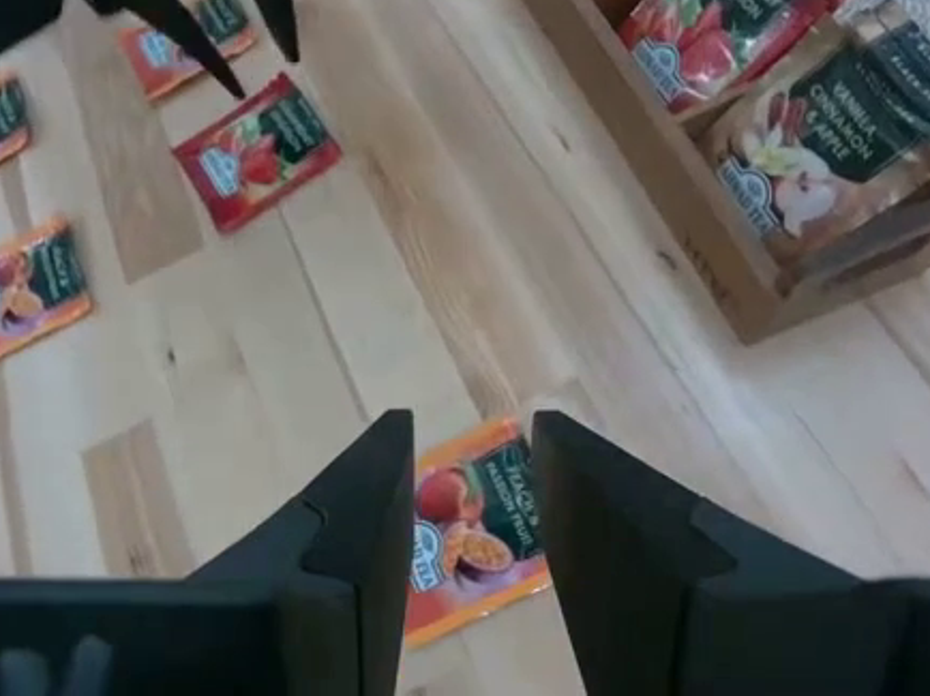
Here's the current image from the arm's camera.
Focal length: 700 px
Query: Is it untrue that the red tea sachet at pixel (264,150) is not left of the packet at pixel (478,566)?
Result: yes
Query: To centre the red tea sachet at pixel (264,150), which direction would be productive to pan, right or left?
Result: left
